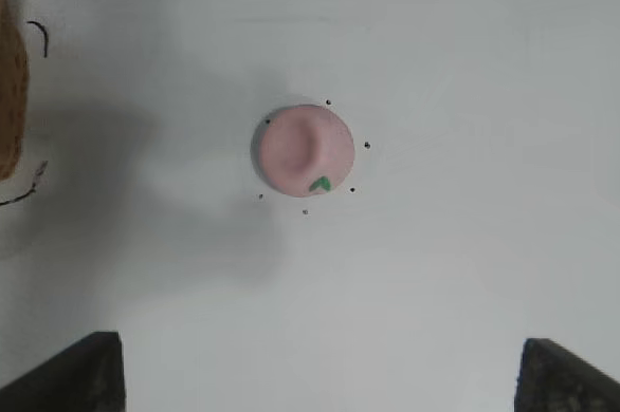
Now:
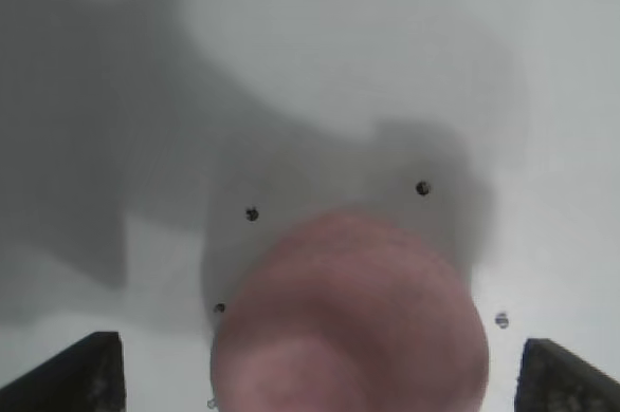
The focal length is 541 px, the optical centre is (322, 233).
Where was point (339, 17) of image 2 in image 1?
[288, 46]
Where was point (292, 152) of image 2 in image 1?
[277, 94]
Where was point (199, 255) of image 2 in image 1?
[245, 136]
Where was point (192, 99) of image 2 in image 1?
[238, 81]
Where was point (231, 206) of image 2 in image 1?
[256, 116]
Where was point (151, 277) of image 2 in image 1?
[228, 146]
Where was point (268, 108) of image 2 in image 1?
[266, 80]
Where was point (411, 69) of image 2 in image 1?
[317, 59]
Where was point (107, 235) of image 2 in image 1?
[210, 133]
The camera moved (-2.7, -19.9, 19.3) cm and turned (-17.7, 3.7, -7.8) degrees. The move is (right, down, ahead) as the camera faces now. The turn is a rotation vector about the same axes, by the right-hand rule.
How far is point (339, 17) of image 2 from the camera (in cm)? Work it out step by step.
Match in image 1: (288, 46)
Lens distortion: small
Without the rotation = (288, 46) rotated by (17.7, -3.7, 7.8) degrees = (287, -179)
Shift in y = -179 - 17 = -196 px
Pixels from centre = -179 - 233 = -412 px
Depth = (focal length × move down - pixels from centre × move ahead) / shift = (541 × (-19.9) - (-412) × 19.3) / (-196) = (-10765.9 - (-7951.6)) / (-196) = -2814.3 / (-196) = 14.4 cm
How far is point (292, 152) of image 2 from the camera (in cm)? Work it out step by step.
Match in image 1: (277, 94)
Lens distortion: small
Without the rotation = (277, 94) rotated by (17.7, -3.7, 7.8) degrees = (267, -116)
Shift in y = -116 - 152 = -268 px
Pixels from centre = -116 - 233 = -349 px
Depth = (focal length × move down - pixels from centre × move ahead) / shift = (541 × (-19.9) - (-349) × 19.3) / (-268) = (-10765.9 - (-6735.7)) / (-268) = -4030.2 / (-268) = 15.0 cm
